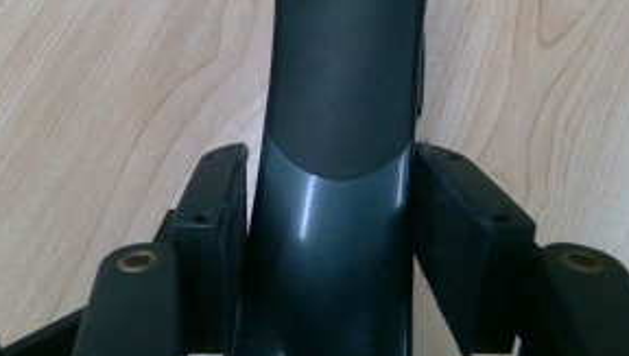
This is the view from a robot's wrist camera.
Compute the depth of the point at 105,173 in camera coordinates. 184 millimetres
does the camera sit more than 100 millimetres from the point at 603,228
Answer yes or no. yes
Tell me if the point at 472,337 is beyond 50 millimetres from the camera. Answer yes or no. yes
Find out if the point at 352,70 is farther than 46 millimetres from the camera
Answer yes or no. yes
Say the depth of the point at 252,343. 91 millimetres
